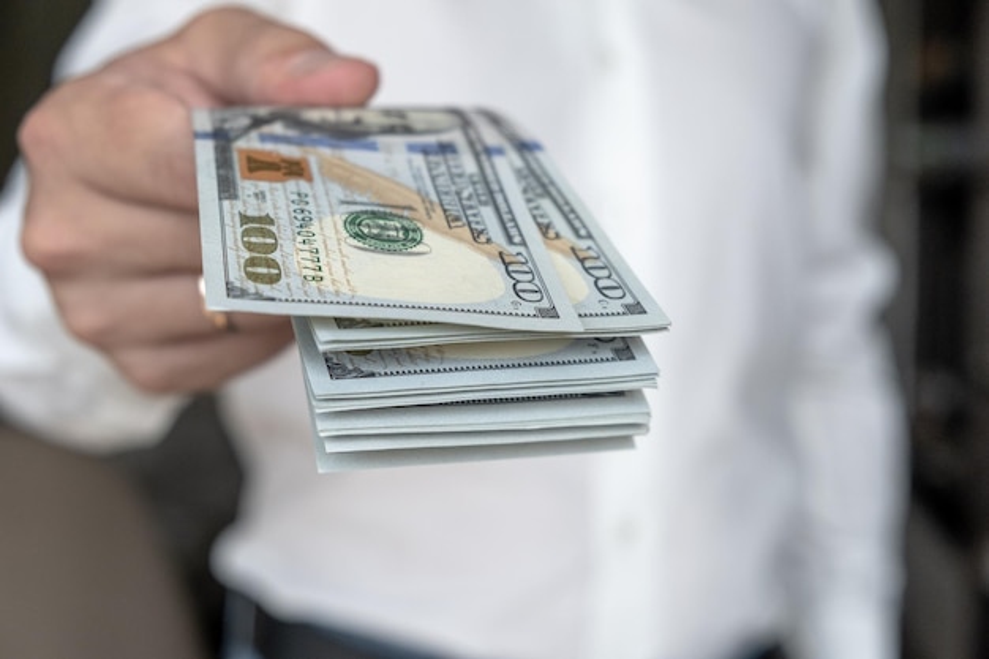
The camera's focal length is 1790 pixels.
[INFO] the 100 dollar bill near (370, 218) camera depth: 339 mm
